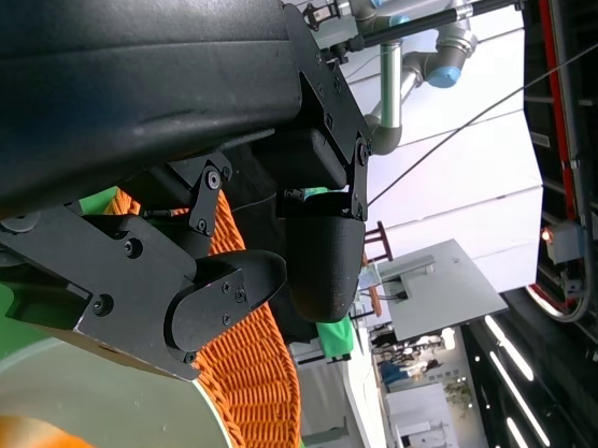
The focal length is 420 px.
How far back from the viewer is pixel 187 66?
0.080 metres

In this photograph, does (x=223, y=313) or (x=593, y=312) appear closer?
(x=223, y=313)

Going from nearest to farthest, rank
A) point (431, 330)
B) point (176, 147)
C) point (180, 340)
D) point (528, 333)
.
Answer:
point (176, 147), point (180, 340), point (431, 330), point (528, 333)

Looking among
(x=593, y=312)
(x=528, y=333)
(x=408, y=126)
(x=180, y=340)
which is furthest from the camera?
(x=528, y=333)

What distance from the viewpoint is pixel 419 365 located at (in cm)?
505.8

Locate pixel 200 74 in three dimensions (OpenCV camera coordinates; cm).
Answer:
(-1.9, -2.9, 8.3)

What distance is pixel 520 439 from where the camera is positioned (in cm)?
497.2

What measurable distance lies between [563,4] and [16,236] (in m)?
4.427

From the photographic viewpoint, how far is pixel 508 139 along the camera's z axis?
6.398 feet

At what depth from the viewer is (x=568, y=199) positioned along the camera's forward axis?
398.4 cm

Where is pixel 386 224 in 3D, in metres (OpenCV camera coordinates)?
(0.434, 0.001, 2.082)

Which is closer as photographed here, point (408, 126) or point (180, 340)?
point (180, 340)

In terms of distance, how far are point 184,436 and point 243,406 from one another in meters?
0.200

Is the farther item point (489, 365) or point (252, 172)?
point (489, 365)

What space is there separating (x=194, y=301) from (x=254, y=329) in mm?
342

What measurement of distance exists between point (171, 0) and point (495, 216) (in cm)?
221.8

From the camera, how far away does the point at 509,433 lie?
5056 millimetres

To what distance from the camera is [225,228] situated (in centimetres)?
42.5

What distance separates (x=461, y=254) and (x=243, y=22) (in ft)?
5.298

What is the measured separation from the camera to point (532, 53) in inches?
163.20

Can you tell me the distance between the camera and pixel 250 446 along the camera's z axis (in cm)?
39.8

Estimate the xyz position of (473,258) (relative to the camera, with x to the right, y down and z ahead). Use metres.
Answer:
(0.930, 0.184, 2.212)

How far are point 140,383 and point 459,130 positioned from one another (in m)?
1.922
